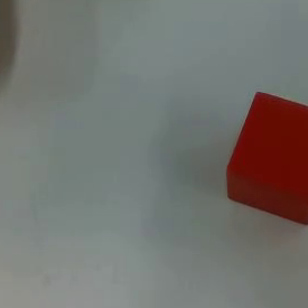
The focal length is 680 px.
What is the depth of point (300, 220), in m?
0.38
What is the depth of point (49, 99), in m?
0.41
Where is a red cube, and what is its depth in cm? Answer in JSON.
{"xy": [287, 156], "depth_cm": 34.4}
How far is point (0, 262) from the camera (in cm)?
38.4
